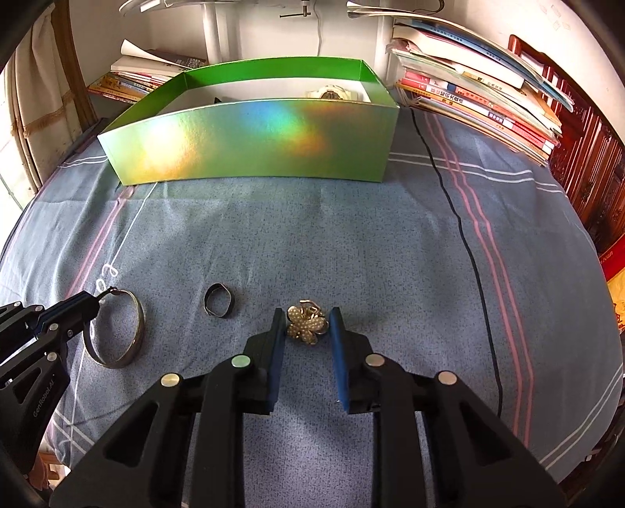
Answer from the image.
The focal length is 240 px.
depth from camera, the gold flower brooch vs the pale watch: closer
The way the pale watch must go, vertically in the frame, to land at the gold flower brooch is down.
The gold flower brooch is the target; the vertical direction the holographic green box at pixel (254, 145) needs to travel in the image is down.
